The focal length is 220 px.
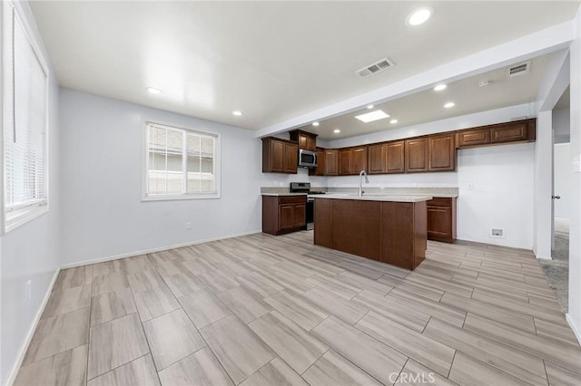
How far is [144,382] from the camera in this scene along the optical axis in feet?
4.04

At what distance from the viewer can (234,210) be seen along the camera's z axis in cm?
480

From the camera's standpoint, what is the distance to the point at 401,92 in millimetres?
2768

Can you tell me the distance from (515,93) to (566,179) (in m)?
6.33

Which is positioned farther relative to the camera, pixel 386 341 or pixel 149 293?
pixel 149 293

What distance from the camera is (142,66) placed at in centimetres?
245

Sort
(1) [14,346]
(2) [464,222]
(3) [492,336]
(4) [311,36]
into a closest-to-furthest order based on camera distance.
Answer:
1. (1) [14,346]
2. (3) [492,336]
3. (4) [311,36]
4. (2) [464,222]

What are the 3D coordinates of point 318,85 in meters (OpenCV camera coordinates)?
(0.38, -1.47, 2.94)

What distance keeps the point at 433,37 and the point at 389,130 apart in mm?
3562

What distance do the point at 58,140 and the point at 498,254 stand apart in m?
6.66

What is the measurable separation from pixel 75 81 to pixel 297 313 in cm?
388

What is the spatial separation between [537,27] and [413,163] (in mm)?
3099

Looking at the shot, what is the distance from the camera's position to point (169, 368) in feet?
4.38

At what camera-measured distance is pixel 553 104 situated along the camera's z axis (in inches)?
118

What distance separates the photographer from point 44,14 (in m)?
1.74

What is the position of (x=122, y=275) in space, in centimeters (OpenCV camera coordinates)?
(-212, 105, 272)

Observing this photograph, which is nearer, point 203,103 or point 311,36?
point 311,36

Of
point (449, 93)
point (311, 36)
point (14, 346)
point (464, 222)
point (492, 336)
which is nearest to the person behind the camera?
point (14, 346)

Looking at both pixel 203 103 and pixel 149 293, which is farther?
pixel 203 103

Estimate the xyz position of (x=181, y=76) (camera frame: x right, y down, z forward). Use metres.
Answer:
(-1.36, -1.45, 2.69)

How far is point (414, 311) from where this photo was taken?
1919mm

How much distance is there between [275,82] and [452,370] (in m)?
3.20

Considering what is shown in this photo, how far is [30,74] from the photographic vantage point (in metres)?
1.81
